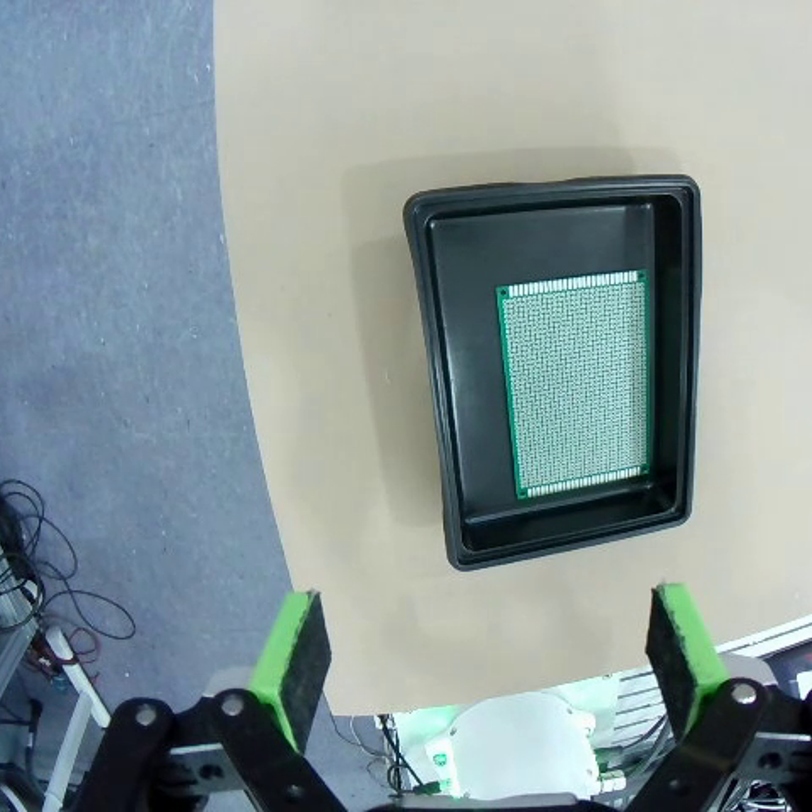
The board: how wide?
~0.080 meters

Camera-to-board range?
~0.321 meters

